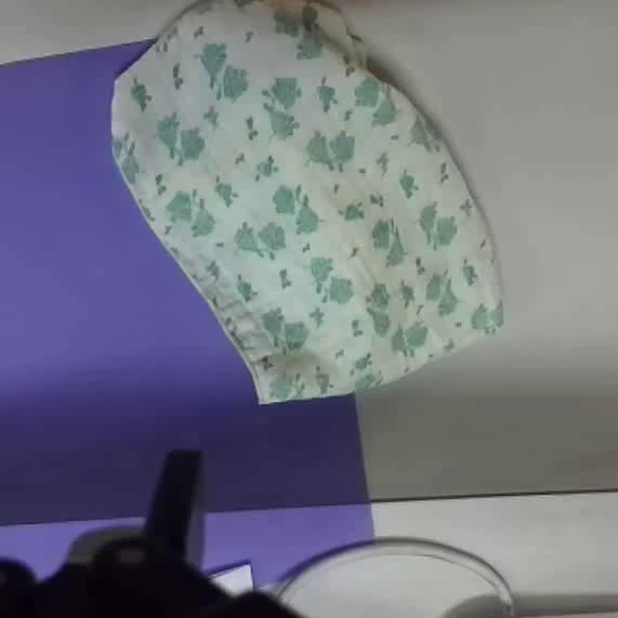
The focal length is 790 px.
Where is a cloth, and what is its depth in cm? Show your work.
Location: (285, 160)
Edge pixels: (184, 270), (425, 118)
Size in the image = √((425 − 184)² + (270 − 118)²) = 285 px
True size ≈ 14.4 cm
Depth = focal length × true size / size in the image = 790 × 14.4 / 285 = 39.9 cm
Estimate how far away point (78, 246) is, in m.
0.40
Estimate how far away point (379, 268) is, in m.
0.41
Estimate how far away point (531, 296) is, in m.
0.49
